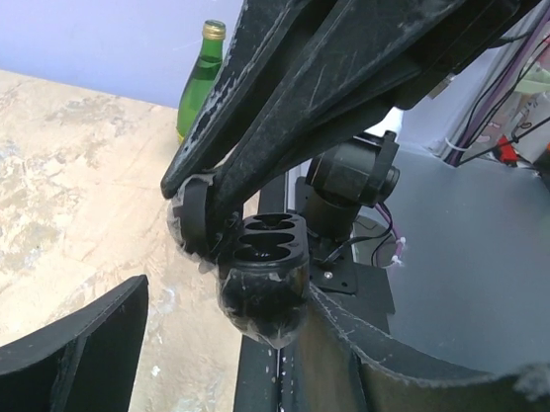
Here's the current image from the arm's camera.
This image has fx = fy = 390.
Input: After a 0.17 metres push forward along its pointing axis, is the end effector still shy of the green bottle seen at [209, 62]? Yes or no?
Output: Yes
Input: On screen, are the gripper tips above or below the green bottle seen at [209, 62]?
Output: Below
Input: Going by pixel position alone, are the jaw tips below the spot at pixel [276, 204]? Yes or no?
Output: Yes
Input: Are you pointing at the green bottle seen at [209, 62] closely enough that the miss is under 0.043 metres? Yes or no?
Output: No
